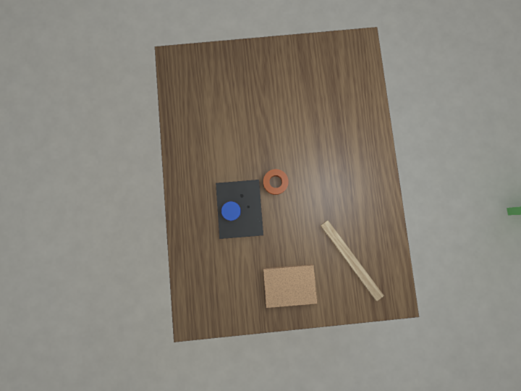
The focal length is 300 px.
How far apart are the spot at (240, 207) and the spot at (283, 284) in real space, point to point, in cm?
21
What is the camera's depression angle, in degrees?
84
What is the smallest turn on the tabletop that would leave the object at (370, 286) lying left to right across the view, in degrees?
54
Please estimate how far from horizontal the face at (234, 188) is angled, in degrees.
0
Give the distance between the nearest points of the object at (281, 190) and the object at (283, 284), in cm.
18
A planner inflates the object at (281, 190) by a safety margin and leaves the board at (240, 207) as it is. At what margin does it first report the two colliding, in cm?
1
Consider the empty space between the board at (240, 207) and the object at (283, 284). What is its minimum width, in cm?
8
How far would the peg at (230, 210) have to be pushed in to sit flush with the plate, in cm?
1
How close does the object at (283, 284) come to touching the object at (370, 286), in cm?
7
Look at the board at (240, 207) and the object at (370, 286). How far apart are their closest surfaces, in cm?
14
